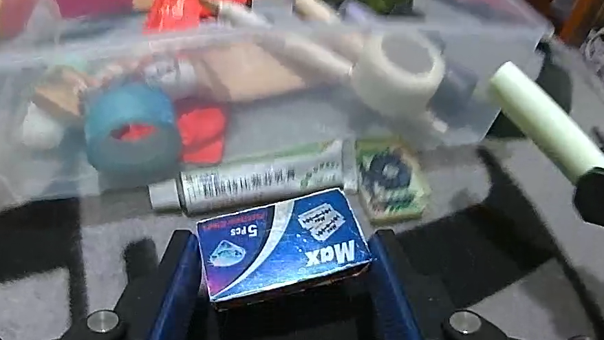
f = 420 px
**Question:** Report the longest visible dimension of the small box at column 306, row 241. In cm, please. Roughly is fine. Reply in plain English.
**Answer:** Along its longest axis, the small box at column 306, row 241 measures 5cm.

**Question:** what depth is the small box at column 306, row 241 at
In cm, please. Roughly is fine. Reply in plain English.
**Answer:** The camera is separated from the small box at column 306, row 241 by 12cm.

